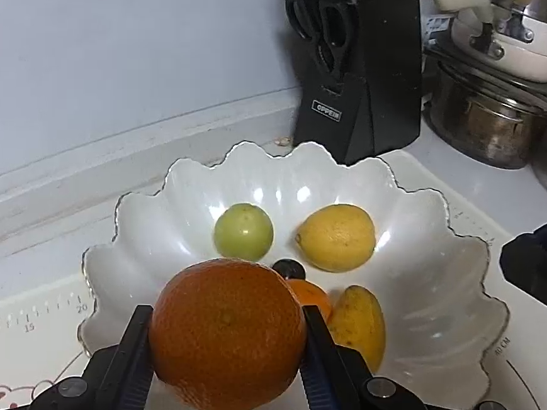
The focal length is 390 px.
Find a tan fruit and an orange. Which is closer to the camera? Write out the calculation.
Tan fruit: at (337, 239), depth ≈ 28.3 cm
Orange: at (228, 332), depth ≈ 9.3 cm
Compare the depths: 9.3 < 28.3
Answer: orange
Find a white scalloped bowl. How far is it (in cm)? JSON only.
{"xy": [424, 273], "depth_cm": 28.3}
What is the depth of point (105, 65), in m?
0.342
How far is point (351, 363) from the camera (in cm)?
8.8
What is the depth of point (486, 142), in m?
0.440
